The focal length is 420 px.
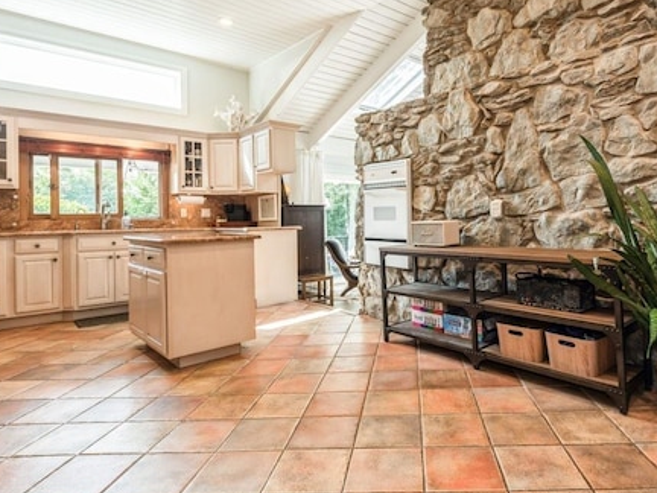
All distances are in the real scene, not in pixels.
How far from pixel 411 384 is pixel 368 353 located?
0.62 m

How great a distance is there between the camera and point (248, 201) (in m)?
5.96

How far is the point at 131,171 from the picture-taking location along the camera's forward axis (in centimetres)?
563

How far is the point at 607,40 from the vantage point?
234cm

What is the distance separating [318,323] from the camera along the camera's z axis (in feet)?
13.2

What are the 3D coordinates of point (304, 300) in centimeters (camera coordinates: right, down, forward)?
(-24, 64, 523)

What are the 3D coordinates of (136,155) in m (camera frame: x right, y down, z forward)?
(-2.35, -1.16, 5.61)

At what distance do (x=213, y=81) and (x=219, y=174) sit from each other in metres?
1.39

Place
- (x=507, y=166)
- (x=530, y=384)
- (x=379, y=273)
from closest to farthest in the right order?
(x=530, y=384), (x=507, y=166), (x=379, y=273)

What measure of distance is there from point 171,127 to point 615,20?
507 cm

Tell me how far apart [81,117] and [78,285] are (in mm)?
1836

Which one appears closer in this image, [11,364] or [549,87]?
[549,87]

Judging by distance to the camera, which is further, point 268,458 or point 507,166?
point 507,166

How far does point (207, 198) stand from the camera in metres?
5.96

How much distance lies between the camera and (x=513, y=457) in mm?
1684

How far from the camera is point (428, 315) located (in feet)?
10.4

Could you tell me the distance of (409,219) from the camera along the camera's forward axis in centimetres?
362

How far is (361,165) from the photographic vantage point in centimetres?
418

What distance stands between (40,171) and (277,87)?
112 inches

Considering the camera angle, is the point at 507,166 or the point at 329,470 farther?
the point at 507,166

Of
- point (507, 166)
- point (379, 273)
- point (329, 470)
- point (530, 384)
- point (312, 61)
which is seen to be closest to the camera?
point (329, 470)

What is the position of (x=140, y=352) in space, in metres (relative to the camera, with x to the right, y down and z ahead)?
(-1.37, 0.78, 3.47)

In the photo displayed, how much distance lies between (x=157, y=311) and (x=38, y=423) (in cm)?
86
